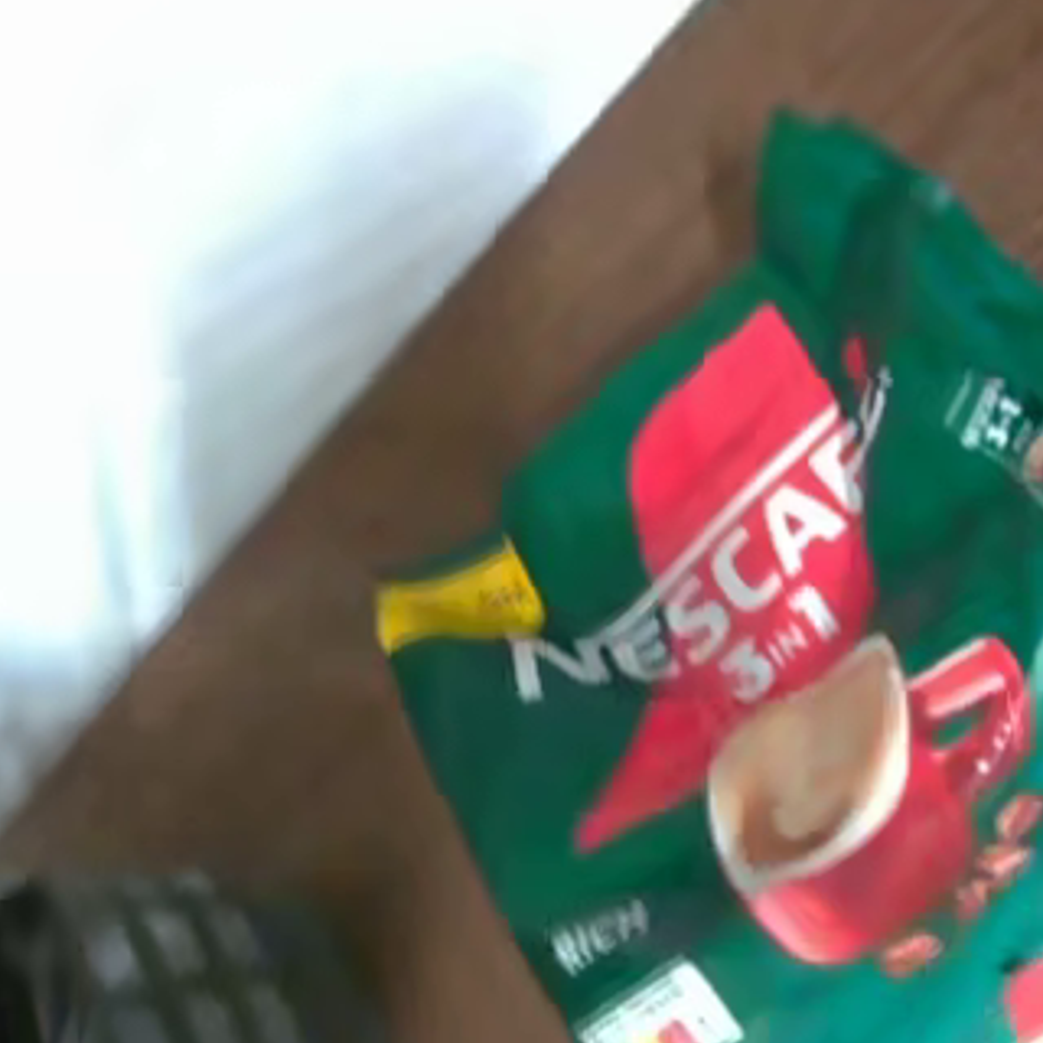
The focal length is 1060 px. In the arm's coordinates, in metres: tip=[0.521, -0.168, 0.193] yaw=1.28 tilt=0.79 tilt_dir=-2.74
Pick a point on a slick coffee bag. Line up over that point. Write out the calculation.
Slick coffee bag: at (865, 813)
Going straight down, the gripper lands at: (940, 818)
Error right in the image ~ -0.013 m
Error up in the image ~ 0.000 m
Image right, in the arm's axes = (cos(yaw), sin(yaw)) = (cos(1.28), sin(1.28)) = (0.287, 0.958)
Image up, in the arm's axes = (-sin(yaw), cos(yaw)) = (-0.958, 0.287)
Move = error right * image right + error up * image up = -0.013 * (0.287, 0.958) + 0.000 * (-0.958, 0.287) = (-0.004, -0.012) m
Target = tip + move = (0.521, -0.168) + (-0.004, -0.012) = (0.517, -0.180) m
Distance to move = sqrt((-0.004)**2 + (-0.012)**2) = 0.013 m
Lined up to begin with (within 0.02 m)? 0.013 < 0.02, so yes
